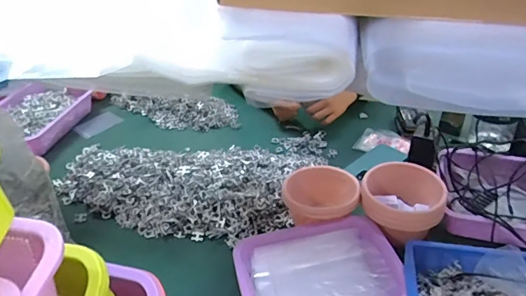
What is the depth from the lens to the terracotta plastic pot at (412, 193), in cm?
83.5
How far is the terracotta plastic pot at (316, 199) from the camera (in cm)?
86.2
